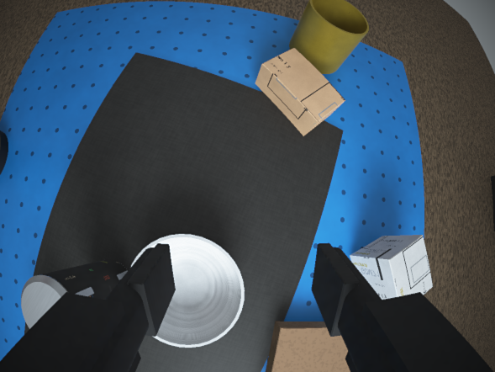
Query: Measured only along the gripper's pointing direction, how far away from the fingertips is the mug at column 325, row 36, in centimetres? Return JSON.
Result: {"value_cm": 19.6}
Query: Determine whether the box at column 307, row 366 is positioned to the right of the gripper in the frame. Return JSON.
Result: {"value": true}
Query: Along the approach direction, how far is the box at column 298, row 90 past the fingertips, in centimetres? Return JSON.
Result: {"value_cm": 18.5}
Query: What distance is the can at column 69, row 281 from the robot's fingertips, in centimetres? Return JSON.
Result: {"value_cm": 12.2}
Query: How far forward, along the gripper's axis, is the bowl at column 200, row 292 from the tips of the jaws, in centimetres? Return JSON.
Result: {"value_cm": 12.2}
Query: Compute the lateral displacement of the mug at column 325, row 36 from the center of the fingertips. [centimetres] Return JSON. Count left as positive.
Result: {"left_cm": -10.5}
